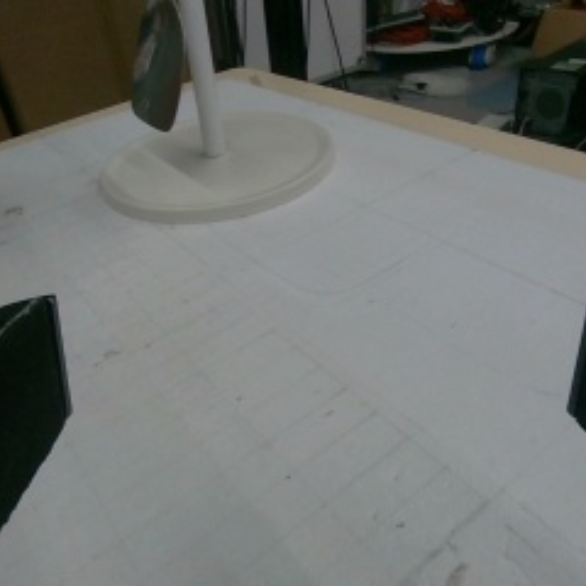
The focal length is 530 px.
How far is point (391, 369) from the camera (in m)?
0.26
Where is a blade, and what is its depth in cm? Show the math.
Pixel: (162, 42)
Edge pixels: (138, 63), (181, 67)
Span in pixels = √((181 - 138)² + (67 - 63)²) = 43 px
True span ≈ 3.3 cm
Depth = focal length · true span / span in pixels = 530 · 3.3 / 43 = 40.7 cm
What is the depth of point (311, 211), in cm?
39.6
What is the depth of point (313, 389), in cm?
25.5
